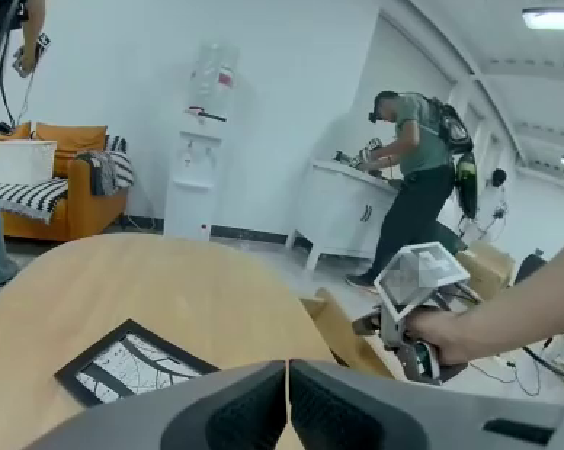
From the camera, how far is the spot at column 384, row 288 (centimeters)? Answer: 25.2
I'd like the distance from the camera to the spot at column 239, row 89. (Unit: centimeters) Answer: 141.8
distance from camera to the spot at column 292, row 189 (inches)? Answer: 71.4
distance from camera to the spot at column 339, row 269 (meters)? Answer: 1.762
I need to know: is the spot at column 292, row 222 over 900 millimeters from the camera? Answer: Yes
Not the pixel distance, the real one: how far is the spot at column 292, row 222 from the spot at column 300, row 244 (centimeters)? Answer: 23.8
